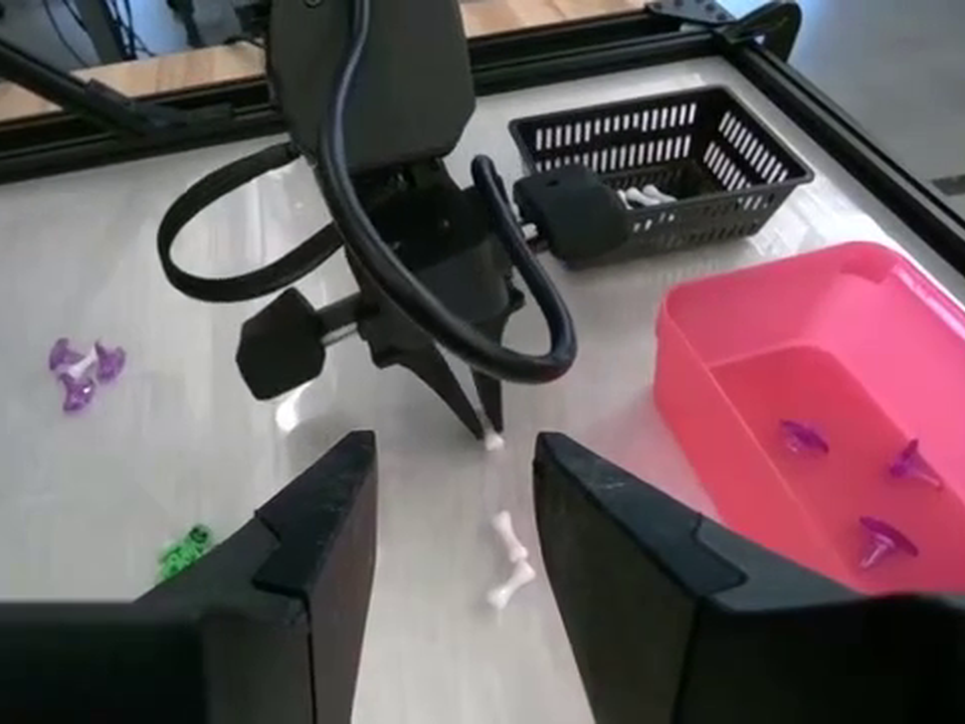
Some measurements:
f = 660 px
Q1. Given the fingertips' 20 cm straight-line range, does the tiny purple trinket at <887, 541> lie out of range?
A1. yes

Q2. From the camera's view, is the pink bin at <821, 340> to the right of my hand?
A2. yes

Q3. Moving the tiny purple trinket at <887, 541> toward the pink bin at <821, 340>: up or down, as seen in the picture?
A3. up

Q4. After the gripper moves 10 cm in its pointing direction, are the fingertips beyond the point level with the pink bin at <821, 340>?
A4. no

